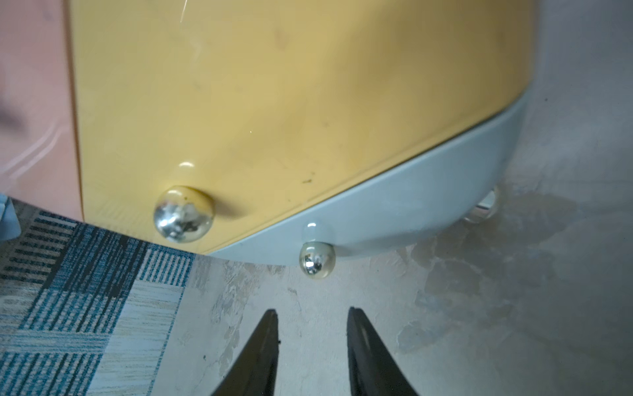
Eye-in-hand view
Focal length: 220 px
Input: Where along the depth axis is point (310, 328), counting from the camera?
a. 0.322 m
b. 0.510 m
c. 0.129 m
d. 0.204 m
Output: d
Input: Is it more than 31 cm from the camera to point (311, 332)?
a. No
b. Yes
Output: a
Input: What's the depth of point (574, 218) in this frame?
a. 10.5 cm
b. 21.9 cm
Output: a
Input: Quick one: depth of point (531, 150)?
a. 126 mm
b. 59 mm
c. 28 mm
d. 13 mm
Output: a
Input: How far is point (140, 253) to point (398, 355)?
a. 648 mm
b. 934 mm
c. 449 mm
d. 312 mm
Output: a
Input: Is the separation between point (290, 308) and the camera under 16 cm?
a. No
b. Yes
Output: a
